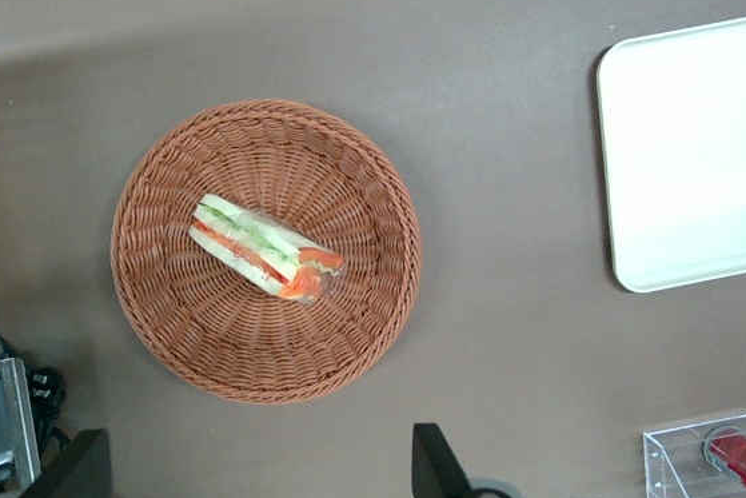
Claim one: the sandwich is bigger than the basket near (174, 192). Claim two: the basket near (174, 192) is bigger than the sandwich. Which claim is true, claim one or claim two?
Claim two.

If each were laid down on its own shelf, which would need the longer shelf, the sandwich or the basket near (174, 192)?
The basket.

